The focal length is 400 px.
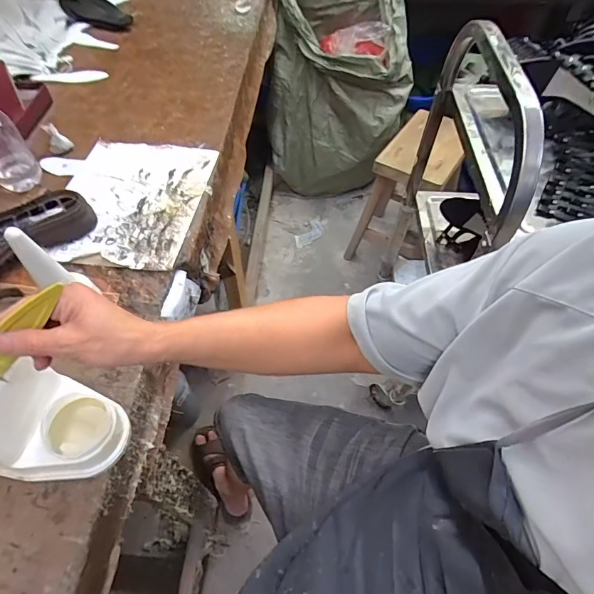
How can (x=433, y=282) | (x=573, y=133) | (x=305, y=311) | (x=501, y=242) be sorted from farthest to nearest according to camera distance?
(x=573, y=133), (x=501, y=242), (x=305, y=311), (x=433, y=282)

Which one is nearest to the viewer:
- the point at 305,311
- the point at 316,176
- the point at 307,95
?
the point at 305,311

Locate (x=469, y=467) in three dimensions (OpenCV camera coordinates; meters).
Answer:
(0.117, 0.117, 0.279)

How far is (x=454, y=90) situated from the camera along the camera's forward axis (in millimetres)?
787

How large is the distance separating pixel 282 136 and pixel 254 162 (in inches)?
7.13

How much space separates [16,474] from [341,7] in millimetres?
1521

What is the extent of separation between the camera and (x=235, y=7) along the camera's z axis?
113.0 cm

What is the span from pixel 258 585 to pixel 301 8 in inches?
60.26

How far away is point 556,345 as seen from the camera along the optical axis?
24.4 cm

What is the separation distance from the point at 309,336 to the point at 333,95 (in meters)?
1.175

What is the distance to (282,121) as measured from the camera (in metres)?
1.435

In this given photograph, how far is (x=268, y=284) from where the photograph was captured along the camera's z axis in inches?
56.03

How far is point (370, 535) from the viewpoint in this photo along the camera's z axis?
0.425 meters

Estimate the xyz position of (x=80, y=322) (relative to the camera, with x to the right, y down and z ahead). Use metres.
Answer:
(-0.180, 0.021, 0.326)

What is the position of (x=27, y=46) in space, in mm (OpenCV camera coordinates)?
(-629, -584, 916)

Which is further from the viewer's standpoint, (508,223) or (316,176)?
(316,176)

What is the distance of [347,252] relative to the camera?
1.451m

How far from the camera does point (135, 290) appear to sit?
56.0 centimetres

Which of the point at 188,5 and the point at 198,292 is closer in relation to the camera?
the point at 198,292

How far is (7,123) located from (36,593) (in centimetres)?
63.5

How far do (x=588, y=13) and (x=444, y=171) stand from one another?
69.1 cm

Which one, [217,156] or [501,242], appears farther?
[217,156]

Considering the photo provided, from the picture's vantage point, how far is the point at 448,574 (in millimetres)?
296
